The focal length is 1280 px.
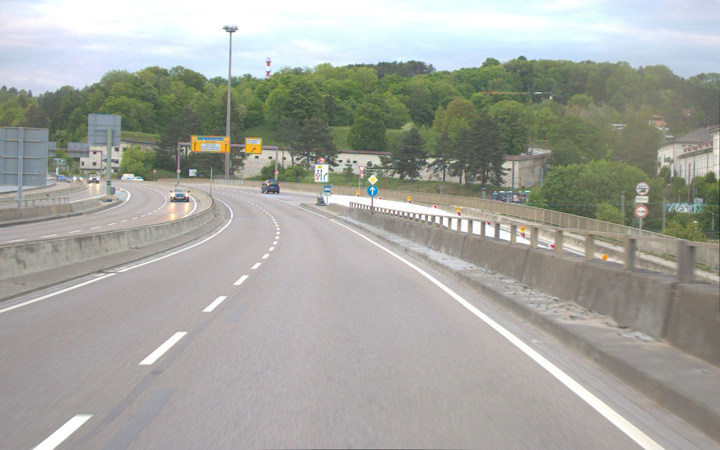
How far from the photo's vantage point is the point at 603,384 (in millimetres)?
10975

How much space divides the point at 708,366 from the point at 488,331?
489cm

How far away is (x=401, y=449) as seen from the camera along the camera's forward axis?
812cm

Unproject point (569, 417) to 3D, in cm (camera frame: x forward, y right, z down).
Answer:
(922, 152, 141)

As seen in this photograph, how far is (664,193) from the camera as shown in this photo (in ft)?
196

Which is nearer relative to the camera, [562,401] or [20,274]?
[562,401]

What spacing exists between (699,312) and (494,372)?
191 cm

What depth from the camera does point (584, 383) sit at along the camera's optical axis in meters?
11.0

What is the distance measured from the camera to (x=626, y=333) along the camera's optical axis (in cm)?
1347

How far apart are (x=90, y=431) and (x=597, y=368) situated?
17.2ft

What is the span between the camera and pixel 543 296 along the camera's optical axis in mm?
18626

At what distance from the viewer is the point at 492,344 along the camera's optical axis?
14034mm

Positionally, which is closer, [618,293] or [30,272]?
[618,293]

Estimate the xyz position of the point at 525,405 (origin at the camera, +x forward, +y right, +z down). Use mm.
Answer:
(9845, 1283, 1408)

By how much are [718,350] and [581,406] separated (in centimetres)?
168

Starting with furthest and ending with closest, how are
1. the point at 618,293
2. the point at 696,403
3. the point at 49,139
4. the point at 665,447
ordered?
the point at 49,139
the point at 618,293
the point at 696,403
the point at 665,447

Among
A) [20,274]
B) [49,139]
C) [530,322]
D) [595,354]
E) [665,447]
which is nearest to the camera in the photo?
[665,447]

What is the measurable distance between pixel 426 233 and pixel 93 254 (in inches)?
699

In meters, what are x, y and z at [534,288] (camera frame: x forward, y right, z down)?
(20.38, 2.80, 1.08)

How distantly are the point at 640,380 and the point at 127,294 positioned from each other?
1204cm

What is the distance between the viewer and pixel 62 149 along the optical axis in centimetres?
7815

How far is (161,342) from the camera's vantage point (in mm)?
13983

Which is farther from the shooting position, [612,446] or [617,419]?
[617,419]
